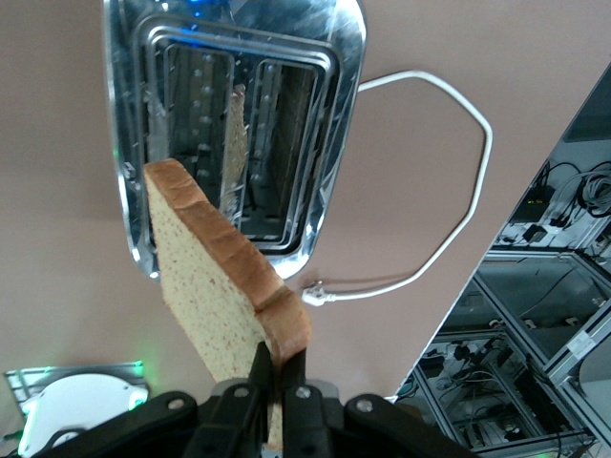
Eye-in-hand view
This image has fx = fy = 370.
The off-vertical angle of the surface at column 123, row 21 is 81 degrees.
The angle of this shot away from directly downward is 39 degrees.
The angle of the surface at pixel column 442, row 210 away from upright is 90 degrees.
